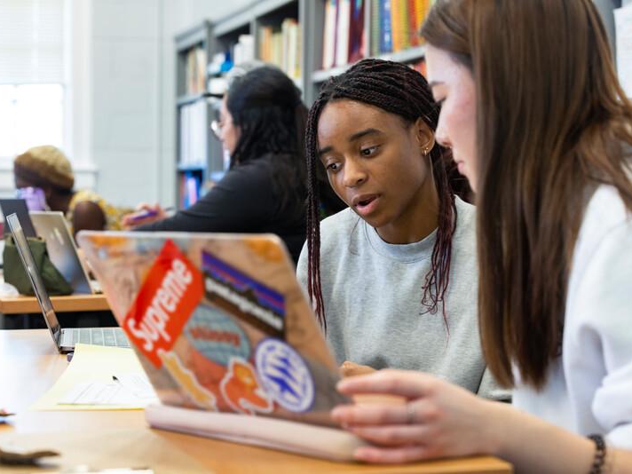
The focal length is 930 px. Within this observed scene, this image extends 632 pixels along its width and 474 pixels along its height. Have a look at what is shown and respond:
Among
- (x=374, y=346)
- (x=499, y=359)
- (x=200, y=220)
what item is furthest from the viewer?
(x=200, y=220)

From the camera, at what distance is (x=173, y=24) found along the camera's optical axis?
5679mm

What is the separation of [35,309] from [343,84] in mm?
1222

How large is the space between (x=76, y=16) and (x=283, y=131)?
3.21 meters

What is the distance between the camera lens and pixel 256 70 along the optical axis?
9.18 feet

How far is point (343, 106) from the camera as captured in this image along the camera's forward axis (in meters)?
1.51

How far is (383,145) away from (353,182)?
0.08 m

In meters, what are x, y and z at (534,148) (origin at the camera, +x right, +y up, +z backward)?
(0.21, 0.08, -0.89)

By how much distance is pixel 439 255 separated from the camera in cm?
147

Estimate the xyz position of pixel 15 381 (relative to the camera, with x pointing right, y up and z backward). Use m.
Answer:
(-0.43, -0.21, -1.33)

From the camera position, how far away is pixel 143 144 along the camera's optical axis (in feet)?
18.5

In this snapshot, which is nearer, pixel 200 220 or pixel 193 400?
pixel 193 400

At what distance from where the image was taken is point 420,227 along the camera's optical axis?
150cm

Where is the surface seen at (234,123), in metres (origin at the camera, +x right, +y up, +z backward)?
(-0.25, 0.34, -2.81)

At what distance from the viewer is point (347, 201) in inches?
58.8

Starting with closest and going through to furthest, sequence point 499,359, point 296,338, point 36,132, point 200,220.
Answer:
point 296,338 → point 499,359 → point 200,220 → point 36,132

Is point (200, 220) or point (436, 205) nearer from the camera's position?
point (436, 205)

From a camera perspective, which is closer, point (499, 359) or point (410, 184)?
point (499, 359)

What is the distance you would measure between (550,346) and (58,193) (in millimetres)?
3095

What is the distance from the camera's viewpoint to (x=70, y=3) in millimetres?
5549

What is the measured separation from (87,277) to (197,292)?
74.1 inches

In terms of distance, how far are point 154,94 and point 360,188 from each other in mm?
4406

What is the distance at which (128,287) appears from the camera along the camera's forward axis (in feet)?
2.73
